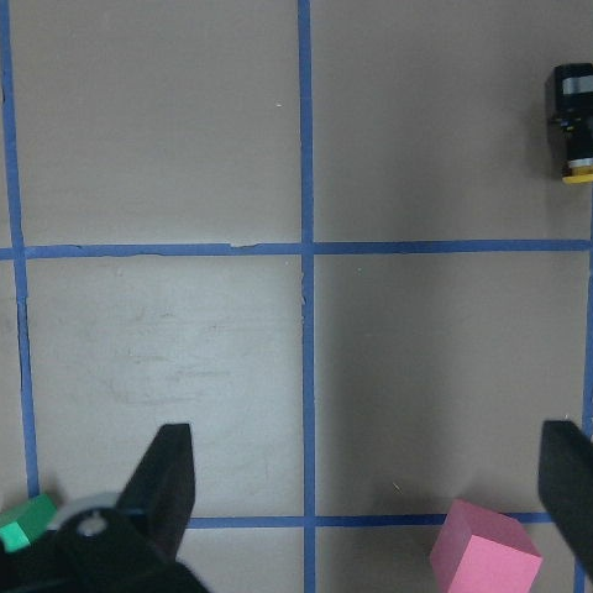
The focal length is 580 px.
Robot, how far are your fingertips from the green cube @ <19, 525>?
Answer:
40.6cm.
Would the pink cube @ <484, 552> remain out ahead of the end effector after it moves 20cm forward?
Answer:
Yes.
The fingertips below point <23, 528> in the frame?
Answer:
No.
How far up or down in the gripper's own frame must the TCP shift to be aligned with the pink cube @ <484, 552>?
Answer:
21.3cm down.
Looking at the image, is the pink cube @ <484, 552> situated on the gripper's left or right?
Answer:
Right.
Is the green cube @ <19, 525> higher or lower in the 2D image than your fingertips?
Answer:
Lower.
